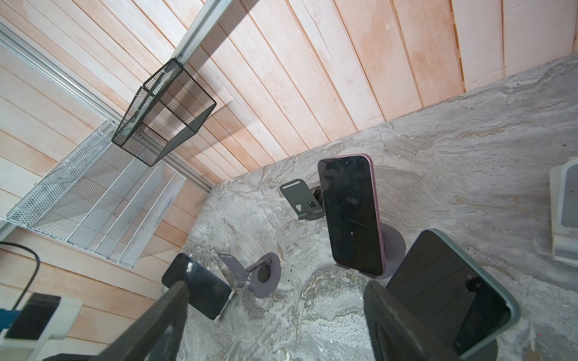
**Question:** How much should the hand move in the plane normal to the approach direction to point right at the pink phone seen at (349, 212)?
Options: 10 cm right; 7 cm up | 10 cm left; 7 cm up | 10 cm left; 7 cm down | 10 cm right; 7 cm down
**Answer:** 10 cm right; 7 cm down

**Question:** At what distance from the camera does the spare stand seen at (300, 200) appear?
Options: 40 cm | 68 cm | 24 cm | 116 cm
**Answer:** 40 cm

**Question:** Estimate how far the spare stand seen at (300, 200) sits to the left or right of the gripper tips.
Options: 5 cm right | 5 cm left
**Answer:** 5 cm right

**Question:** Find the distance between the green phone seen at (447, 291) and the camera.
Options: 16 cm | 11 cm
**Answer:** 16 cm

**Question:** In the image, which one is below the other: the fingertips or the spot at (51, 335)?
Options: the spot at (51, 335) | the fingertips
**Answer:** the spot at (51, 335)

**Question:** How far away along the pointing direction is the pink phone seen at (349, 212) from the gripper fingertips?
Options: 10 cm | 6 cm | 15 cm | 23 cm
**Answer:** 15 cm

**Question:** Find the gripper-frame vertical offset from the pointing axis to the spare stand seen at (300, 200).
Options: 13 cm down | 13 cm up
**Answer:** 13 cm down

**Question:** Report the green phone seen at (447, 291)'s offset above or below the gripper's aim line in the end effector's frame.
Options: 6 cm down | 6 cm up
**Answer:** 6 cm down

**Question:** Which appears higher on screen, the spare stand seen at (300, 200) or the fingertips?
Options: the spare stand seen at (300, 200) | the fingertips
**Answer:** the spare stand seen at (300, 200)

